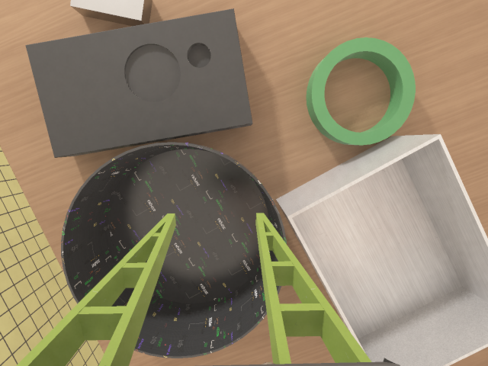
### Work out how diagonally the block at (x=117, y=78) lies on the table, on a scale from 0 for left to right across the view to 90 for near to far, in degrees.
10

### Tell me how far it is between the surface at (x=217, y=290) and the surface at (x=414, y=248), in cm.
22

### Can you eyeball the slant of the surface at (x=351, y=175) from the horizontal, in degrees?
90

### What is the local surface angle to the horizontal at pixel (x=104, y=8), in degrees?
1

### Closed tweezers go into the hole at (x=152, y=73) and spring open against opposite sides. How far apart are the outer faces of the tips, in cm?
5

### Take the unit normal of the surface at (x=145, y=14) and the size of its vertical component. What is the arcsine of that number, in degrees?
2

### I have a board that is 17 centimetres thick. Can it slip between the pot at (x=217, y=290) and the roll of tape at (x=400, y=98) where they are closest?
no

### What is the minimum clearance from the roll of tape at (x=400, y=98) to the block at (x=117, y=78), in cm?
6

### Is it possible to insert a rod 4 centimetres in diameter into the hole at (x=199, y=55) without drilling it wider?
no

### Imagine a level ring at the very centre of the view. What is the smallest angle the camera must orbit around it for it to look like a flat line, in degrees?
82

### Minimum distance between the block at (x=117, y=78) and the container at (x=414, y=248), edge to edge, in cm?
8

